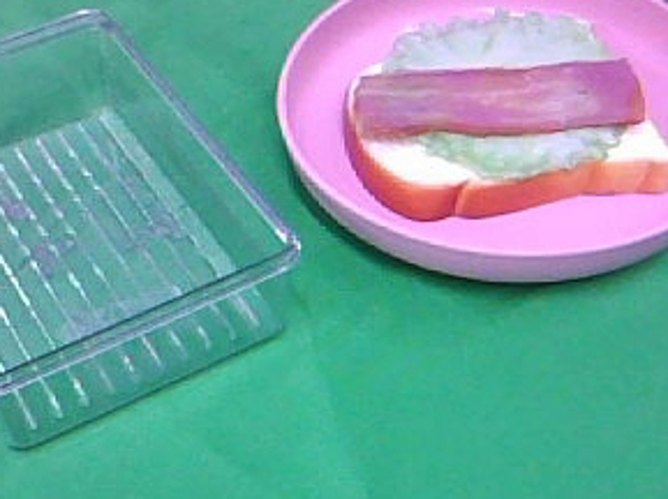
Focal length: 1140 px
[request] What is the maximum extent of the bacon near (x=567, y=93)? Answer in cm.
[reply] 12.7 centimetres
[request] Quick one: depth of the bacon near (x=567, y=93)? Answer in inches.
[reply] 20.2 inches
